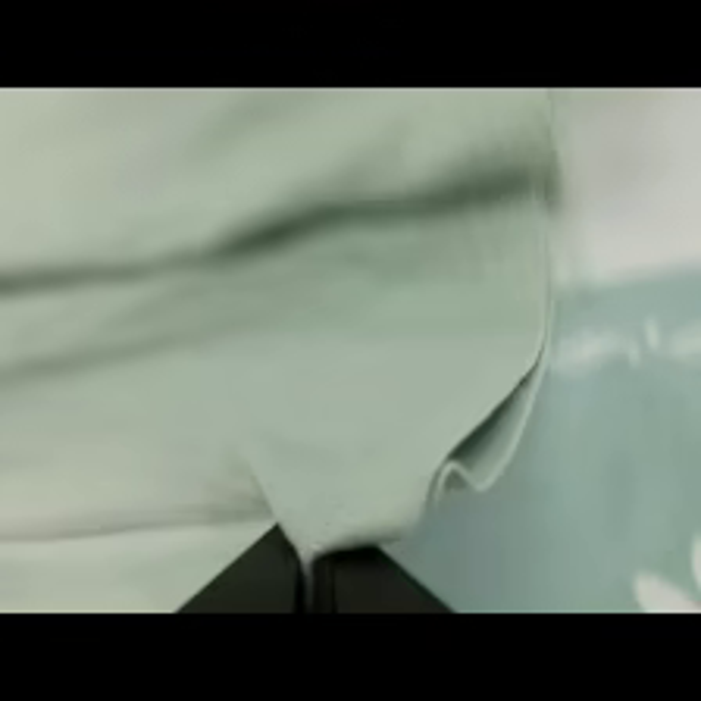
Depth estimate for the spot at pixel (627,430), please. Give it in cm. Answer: The spot at pixel (627,430) sits about 22.3cm away.
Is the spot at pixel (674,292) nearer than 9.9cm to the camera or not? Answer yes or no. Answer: no
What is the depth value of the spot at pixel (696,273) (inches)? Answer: The spot at pixel (696,273) sits about 7.9in away.
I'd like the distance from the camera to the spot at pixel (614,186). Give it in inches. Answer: I'd say 8.0in.
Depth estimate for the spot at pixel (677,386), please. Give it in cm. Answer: I'd say 21.3cm.
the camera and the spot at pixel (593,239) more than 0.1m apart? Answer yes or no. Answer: yes
